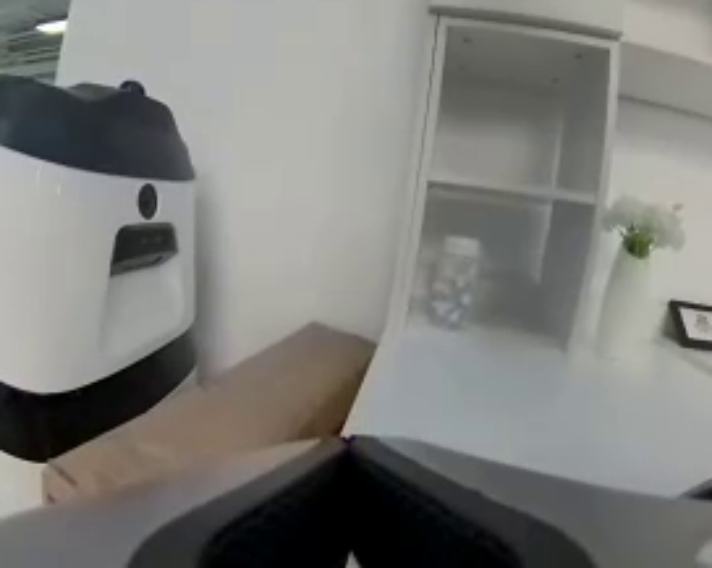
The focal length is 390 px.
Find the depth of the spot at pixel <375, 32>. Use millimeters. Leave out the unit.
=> 744
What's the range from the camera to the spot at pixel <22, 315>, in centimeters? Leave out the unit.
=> 38.3
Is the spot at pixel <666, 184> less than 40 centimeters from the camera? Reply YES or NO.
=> NO.
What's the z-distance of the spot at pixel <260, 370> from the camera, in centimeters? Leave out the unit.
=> 60.2
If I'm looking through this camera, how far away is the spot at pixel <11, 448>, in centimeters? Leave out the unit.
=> 38.6
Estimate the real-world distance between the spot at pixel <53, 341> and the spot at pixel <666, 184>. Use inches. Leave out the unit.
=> 43.9
